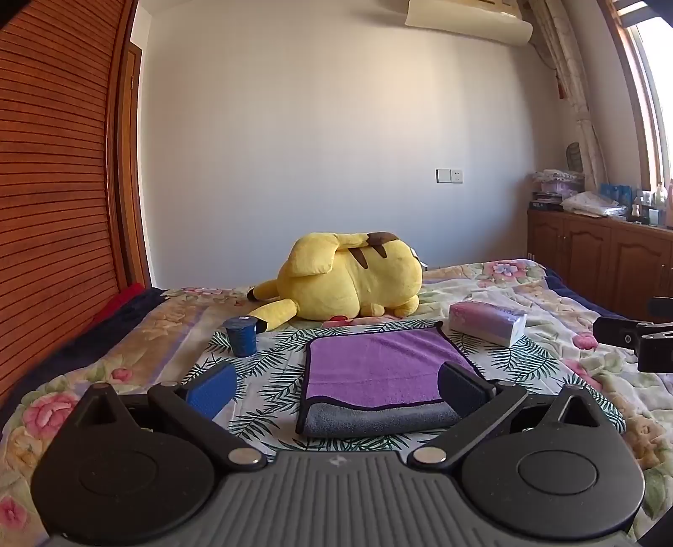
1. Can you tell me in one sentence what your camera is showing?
A bedroom with a floral-covered bed holding a large yellow plush toy, a purple and grey cloth, a dark blue cup and a soft-looking pack, with my black gripper in the foreground.
2. What's the camera depth reading for the tissue pack at (x=488, y=322)?
56.7 centimetres
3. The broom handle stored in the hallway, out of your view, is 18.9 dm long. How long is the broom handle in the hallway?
18.9 dm
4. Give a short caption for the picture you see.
Robot gripper over a cloth-covered bed
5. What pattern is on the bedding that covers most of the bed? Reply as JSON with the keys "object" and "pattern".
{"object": "bedding", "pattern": "floral"}
6. depth of point (x=517, y=174)
169.0 centimetres
7. How much is the distance from the dark blue cup at (x=241, y=337) to the tissue pack at (x=488, y=322)?
47.8 centimetres
8. How much larger is the depth of the yellow plush toy at (x=349, y=278) than that of the dark blue cup at (x=241, y=337)?
22.2 centimetres
